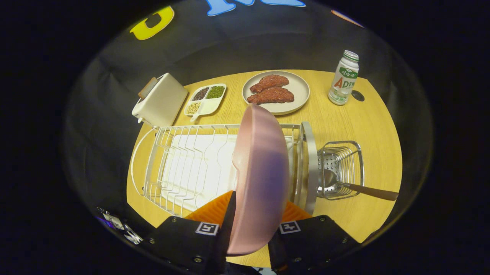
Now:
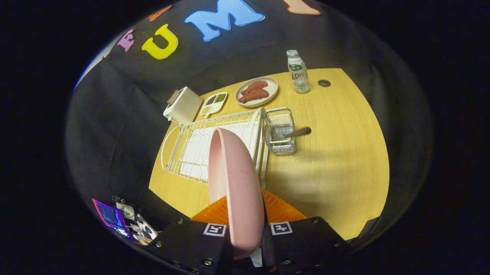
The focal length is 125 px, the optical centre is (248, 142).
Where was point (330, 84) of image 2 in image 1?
[364, 98]
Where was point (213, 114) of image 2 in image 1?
[205, 115]
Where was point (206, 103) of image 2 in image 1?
[194, 97]
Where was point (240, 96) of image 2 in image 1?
[249, 94]
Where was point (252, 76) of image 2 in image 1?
[264, 67]
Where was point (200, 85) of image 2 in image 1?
[186, 71]
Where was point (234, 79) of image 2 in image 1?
[237, 67]
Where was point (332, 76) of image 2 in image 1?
[364, 88]
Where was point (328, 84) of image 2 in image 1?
[362, 97]
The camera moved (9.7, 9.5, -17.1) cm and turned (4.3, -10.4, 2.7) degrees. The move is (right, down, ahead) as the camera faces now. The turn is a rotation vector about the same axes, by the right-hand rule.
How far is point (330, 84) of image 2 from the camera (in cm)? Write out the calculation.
In image 1: (364, 98)
Lens distortion: too large to triangulate
Estimated depth ≈ 36.1 cm
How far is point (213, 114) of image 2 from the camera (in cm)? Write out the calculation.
In image 1: (205, 115)
Lens distortion: too large to triangulate
Estimated depth ≈ 59.4 cm
